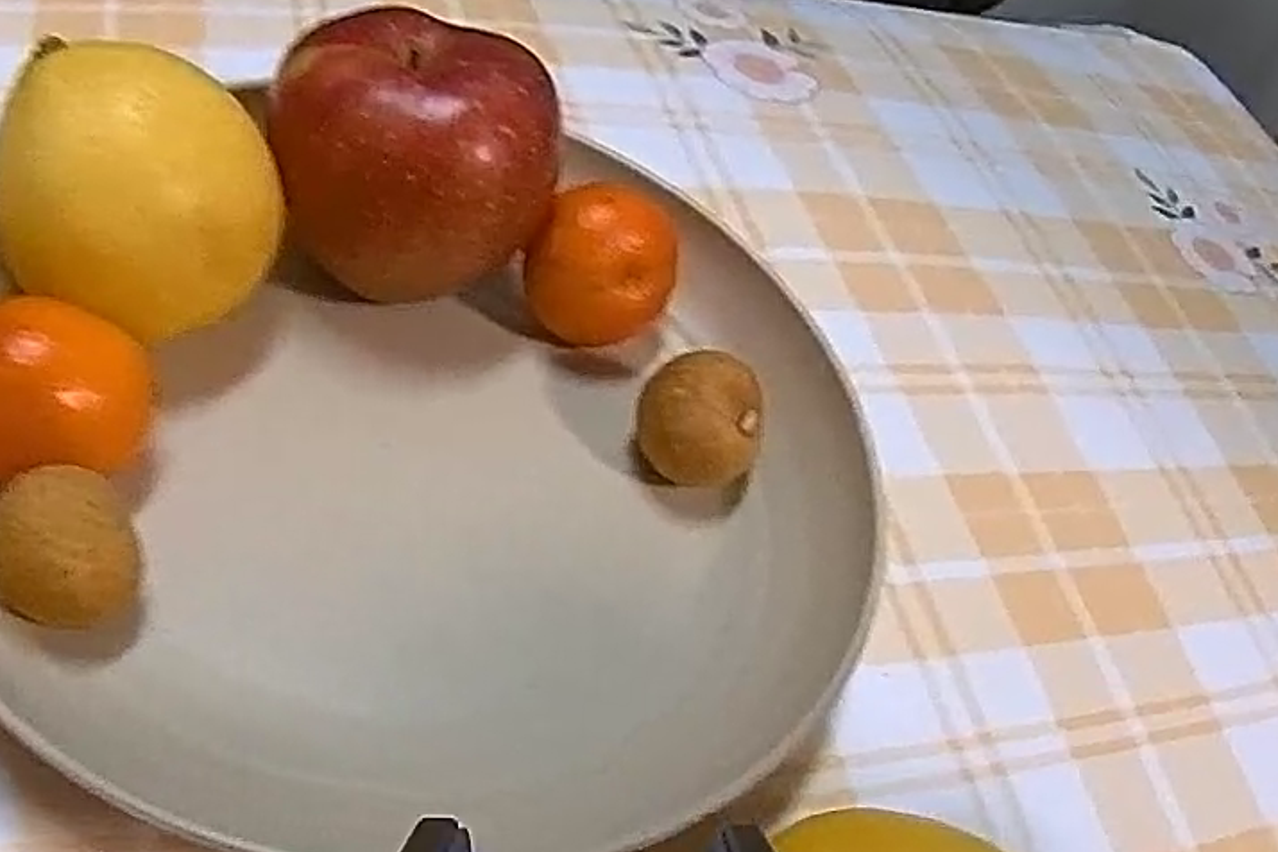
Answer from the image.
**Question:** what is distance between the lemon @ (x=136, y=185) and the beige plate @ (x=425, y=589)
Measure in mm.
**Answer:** 92 millimeters.

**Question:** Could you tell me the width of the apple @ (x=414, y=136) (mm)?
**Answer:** 57 millimeters.

